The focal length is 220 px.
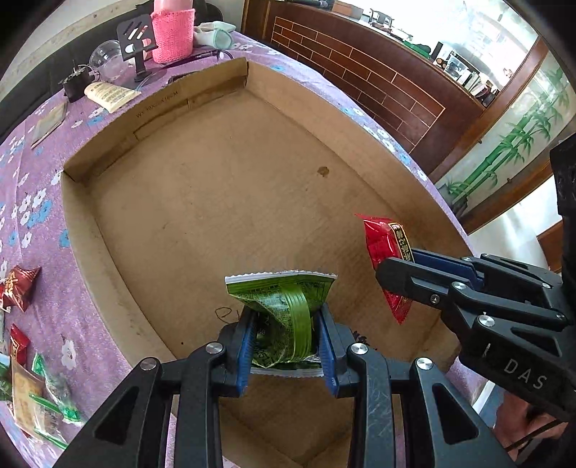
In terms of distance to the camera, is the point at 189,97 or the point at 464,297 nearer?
the point at 464,297

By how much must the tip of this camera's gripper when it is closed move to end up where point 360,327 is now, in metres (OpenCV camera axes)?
(0.052, 0.019, 0.007)

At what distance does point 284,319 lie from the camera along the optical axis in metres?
0.090

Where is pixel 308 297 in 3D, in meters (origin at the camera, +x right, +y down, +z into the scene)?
(0.011, 0.023, 0.102)

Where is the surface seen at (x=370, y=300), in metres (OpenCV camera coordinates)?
(0.060, 0.037, 0.144)

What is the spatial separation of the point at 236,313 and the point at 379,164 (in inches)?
6.01

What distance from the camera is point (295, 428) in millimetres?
111

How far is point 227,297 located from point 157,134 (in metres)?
0.159

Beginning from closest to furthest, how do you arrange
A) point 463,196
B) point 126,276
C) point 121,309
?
point 121,309
point 126,276
point 463,196

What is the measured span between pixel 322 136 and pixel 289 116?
0.132 ft

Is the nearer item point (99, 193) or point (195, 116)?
point (99, 193)

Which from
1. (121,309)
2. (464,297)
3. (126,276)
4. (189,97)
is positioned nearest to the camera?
(464,297)

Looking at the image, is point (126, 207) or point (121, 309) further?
point (126, 207)

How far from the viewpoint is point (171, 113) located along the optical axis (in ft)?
0.516

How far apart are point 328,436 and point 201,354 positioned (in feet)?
0.387

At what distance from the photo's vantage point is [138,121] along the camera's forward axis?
137 millimetres

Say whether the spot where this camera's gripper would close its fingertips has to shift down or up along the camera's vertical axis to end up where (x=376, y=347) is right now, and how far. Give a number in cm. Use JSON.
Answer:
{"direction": "down", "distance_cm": 3.5}

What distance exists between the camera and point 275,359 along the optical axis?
9.4cm

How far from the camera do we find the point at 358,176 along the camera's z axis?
17.9 centimetres

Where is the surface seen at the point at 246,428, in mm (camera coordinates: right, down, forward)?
(-25, 115, 105)

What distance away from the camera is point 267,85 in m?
0.175

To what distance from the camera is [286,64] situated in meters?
0.252

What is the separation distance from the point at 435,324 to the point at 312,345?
121mm

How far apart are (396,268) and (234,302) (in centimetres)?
9.6

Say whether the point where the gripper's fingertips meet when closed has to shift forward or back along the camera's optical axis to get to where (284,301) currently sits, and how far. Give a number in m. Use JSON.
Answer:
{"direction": "back", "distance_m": 0.037}

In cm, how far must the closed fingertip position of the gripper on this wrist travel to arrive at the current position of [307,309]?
3.9

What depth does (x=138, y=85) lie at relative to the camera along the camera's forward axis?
0.699 ft
